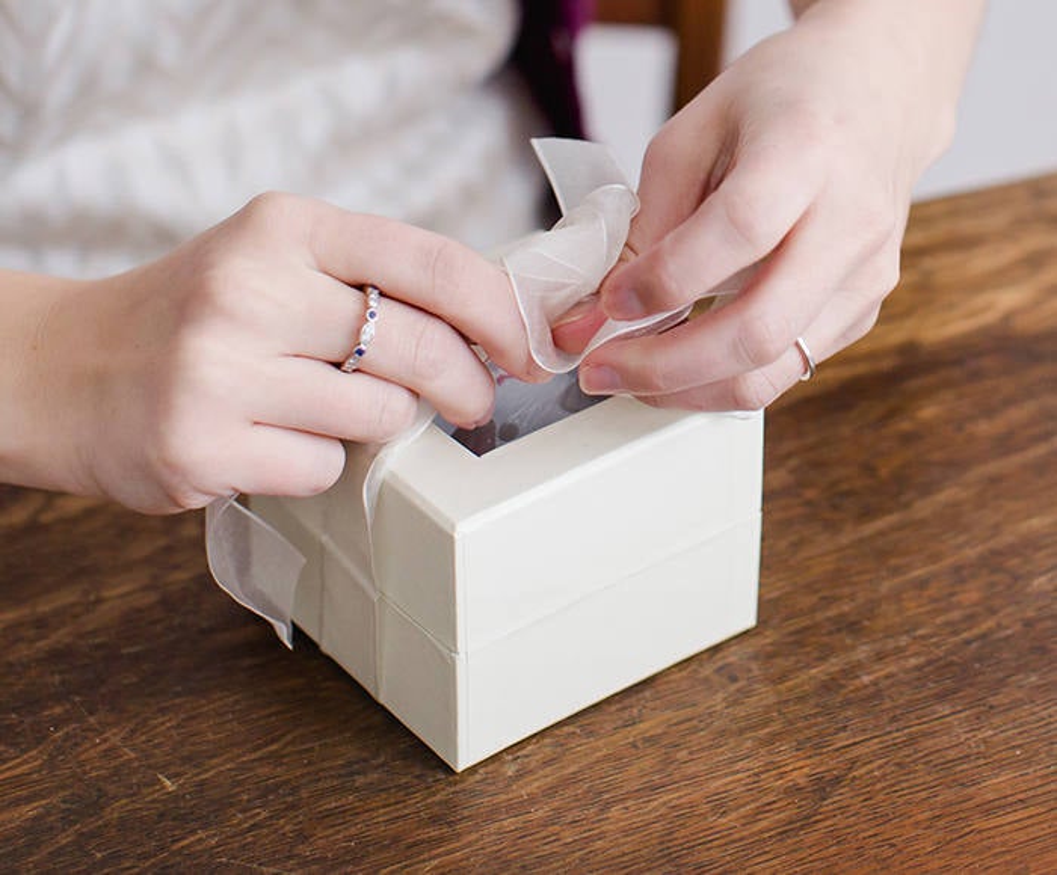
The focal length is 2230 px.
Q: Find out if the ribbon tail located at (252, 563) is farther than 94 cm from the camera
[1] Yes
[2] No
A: 2
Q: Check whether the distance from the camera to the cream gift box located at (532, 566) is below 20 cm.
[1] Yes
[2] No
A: 2
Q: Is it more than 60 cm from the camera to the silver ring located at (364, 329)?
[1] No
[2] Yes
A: 1
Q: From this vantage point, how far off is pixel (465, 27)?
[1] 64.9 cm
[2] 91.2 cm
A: 1
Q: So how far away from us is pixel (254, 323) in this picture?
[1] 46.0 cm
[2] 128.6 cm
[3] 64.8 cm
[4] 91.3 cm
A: 1
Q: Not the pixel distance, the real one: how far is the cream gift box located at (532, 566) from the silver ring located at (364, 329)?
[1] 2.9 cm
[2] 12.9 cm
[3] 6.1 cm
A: 3
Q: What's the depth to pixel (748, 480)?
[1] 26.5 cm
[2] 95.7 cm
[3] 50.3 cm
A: 3
